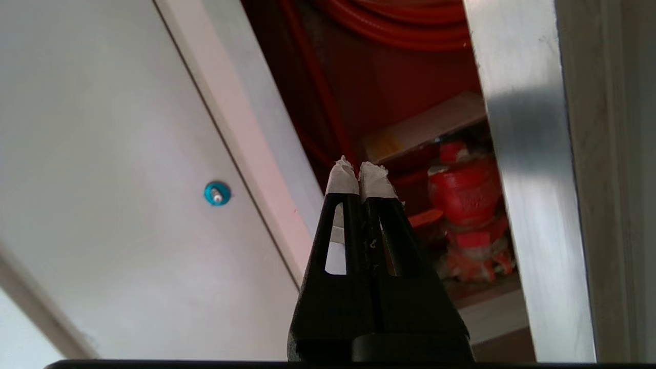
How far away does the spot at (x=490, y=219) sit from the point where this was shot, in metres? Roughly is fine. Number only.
0.47
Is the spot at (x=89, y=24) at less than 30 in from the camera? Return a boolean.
true
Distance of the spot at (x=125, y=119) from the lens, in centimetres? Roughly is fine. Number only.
58
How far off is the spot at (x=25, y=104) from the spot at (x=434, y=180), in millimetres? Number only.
690
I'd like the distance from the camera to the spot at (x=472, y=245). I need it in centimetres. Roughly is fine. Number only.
49
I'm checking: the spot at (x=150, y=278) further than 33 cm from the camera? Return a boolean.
true
